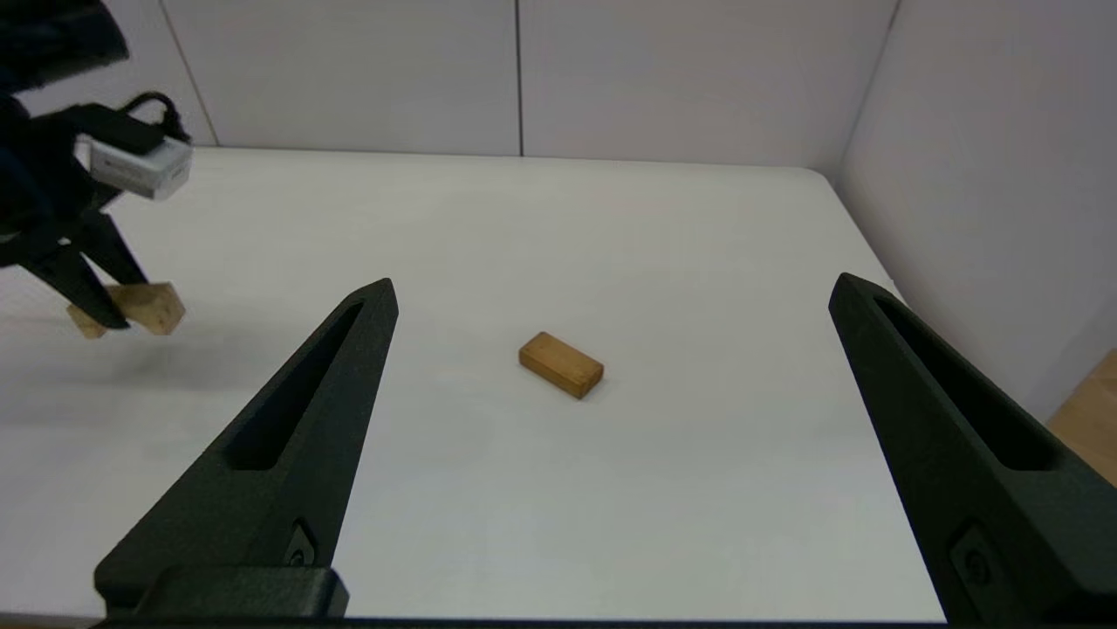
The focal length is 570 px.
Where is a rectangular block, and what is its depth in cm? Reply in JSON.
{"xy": [552, 359], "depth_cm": 42.7}
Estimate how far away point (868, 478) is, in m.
0.365
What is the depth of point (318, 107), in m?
0.677
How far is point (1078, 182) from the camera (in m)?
0.369
